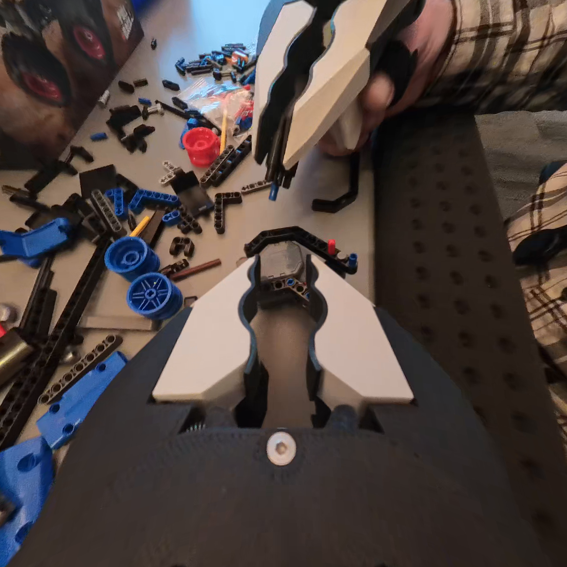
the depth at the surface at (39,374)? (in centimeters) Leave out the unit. 15.5
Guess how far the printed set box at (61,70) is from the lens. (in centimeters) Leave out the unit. 23.4
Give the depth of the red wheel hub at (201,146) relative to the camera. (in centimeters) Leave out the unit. 22.2
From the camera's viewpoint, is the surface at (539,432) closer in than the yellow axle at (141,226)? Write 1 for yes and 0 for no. 1
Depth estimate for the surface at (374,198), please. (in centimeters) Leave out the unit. 22.3
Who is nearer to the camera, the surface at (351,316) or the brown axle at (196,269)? surface at (351,316)
